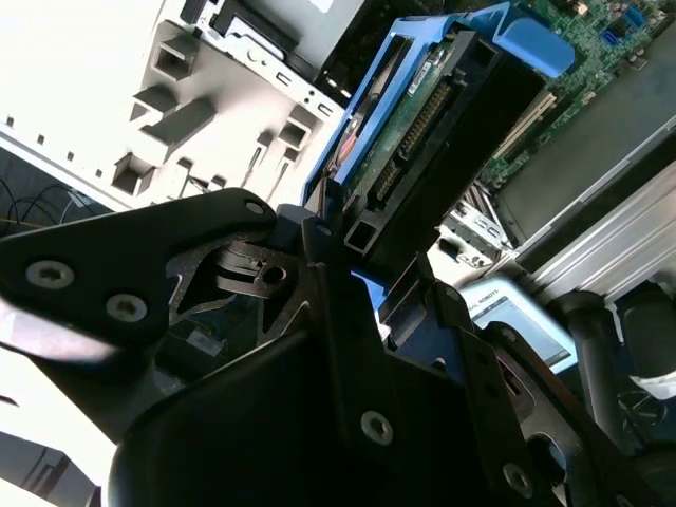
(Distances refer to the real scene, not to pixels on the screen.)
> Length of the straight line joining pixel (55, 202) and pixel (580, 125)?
163 centimeters.
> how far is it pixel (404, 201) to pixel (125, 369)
9 centimeters.
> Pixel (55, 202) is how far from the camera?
147 centimeters.
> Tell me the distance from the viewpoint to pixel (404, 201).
13 centimeters.
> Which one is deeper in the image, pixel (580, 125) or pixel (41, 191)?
Pixel (41, 191).
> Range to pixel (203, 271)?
11 centimeters.
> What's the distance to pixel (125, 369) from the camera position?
7 centimeters.
